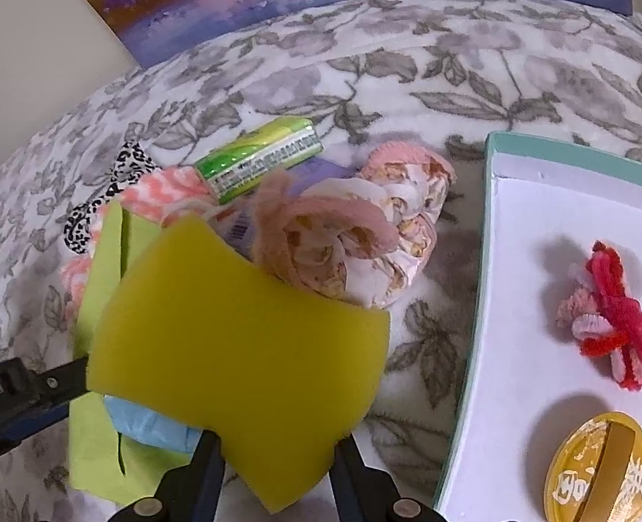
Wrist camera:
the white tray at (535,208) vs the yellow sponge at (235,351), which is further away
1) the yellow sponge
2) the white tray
2
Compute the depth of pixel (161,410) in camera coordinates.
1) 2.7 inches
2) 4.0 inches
2
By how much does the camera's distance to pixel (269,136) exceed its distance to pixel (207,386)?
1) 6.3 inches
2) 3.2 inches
2
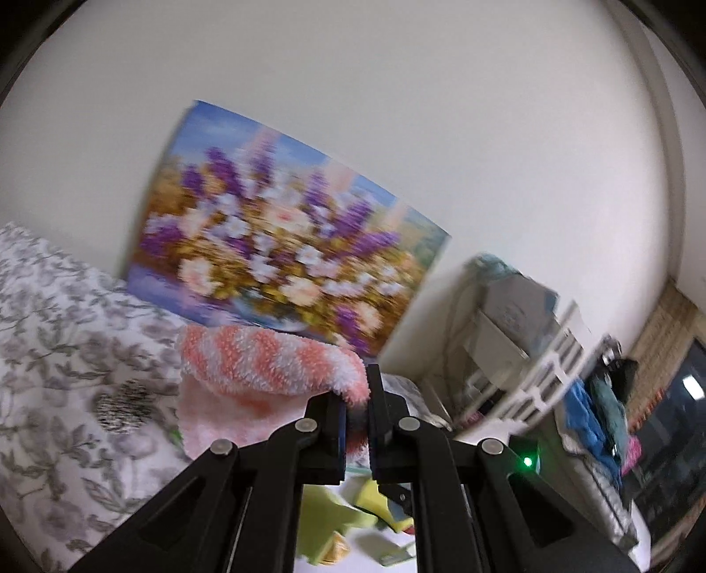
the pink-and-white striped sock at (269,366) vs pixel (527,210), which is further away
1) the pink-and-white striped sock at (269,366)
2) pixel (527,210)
2
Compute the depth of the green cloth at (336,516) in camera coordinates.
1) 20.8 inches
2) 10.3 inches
2
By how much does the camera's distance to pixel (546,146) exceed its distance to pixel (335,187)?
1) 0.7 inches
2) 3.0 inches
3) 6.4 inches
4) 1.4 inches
2
